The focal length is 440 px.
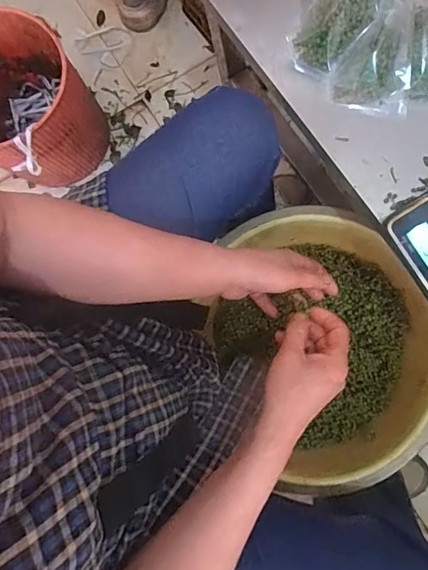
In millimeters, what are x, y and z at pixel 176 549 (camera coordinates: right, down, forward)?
(-27, 210, 391)

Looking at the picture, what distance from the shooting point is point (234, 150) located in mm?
449

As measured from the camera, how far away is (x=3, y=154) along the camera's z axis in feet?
2.506

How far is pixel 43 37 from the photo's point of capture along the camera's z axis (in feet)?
2.768

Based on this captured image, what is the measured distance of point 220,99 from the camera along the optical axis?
1.527ft

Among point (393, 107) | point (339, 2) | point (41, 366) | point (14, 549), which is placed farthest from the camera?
point (393, 107)

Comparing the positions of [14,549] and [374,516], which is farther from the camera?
[374,516]

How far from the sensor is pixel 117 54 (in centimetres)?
103.8

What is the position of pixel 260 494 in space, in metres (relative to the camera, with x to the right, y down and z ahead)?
(0.043, 0.177, 0.402)

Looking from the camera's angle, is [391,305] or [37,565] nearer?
[37,565]

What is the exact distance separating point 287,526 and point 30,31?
90.3cm

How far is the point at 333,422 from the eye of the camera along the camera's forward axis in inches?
25.90

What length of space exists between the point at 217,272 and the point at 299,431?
166mm

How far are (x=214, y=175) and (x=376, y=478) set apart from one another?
0.433 metres

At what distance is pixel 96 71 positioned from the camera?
103.4 cm

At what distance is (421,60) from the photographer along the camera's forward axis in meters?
0.475

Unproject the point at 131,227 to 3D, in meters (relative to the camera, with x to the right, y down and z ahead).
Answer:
(-0.074, -0.056, 0.421)

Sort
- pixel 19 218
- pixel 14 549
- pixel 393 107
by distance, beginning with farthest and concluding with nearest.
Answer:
pixel 393 107 → pixel 19 218 → pixel 14 549

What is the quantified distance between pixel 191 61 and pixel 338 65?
0.623 metres

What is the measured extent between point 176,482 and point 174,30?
38.74 inches

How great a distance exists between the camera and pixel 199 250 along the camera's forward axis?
0.433 m

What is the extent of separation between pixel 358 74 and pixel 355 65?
0.011m

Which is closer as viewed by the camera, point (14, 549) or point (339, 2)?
point (14, 549)
